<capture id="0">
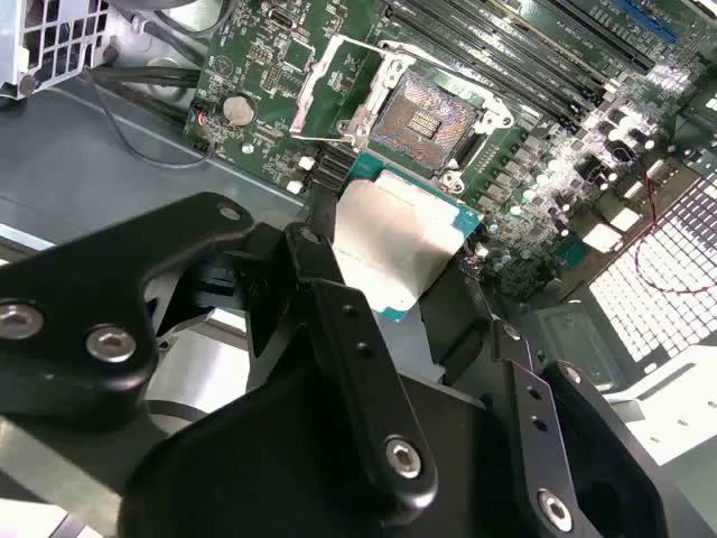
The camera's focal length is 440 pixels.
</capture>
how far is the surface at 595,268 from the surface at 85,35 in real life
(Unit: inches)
14.5 inches.
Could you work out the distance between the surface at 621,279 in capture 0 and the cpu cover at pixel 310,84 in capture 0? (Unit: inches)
9.7 inches.
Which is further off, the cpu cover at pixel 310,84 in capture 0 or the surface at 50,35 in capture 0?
The cpu cover at pixel 310,84 in capture 0.
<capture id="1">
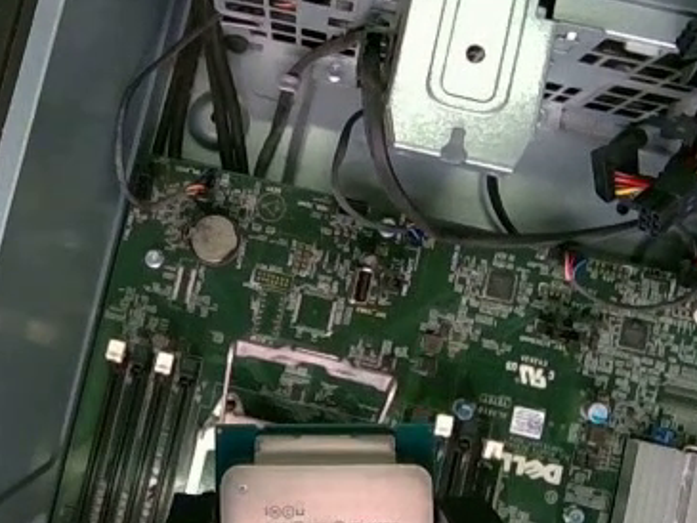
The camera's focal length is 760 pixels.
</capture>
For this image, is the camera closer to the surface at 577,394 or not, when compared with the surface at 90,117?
No.
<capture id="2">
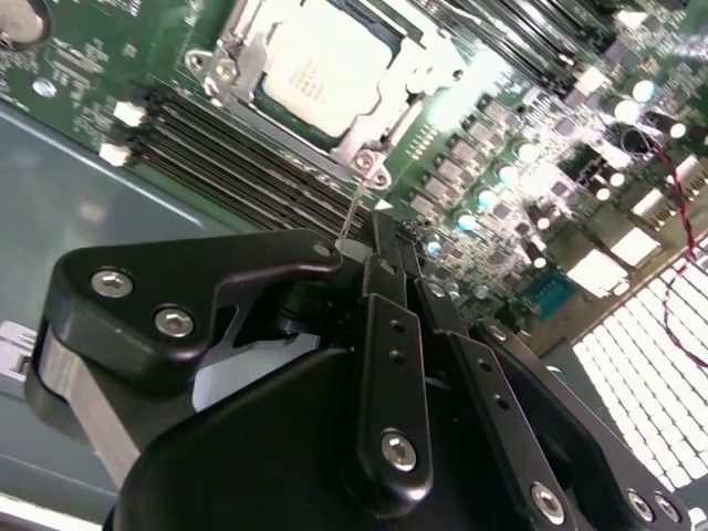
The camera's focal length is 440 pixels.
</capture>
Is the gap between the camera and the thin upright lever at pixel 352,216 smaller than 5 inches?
No.
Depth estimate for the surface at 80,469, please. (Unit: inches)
4.2 inches.
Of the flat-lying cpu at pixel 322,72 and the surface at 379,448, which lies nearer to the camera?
The surface at 379,448.
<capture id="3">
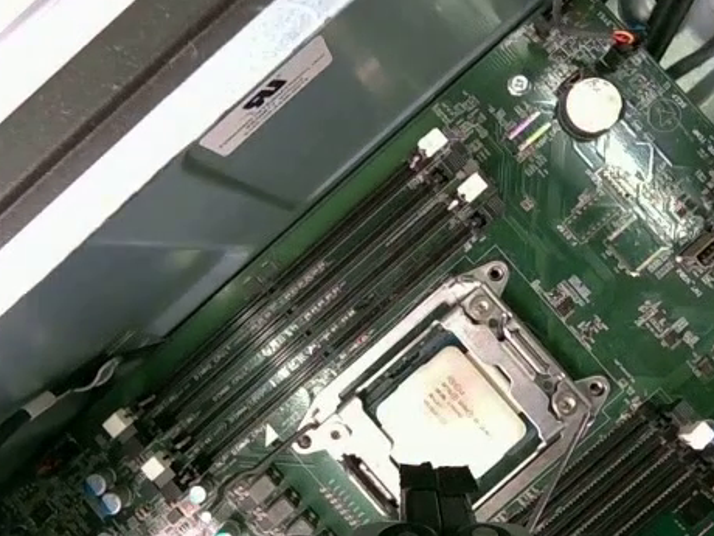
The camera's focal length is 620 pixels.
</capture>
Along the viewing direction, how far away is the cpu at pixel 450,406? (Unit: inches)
8.6 inches.
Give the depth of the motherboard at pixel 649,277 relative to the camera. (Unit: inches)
8.6 inches.
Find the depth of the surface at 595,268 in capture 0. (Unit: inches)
12.9 inches.
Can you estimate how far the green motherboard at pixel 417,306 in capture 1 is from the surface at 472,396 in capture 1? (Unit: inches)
1.7 inches.
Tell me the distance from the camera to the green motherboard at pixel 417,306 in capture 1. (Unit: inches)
12.9 inches.
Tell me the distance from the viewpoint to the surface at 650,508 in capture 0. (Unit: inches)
3.4 inches.
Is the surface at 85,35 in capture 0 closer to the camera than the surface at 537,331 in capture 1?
Yes.
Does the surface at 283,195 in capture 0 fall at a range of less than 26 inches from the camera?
Yes.
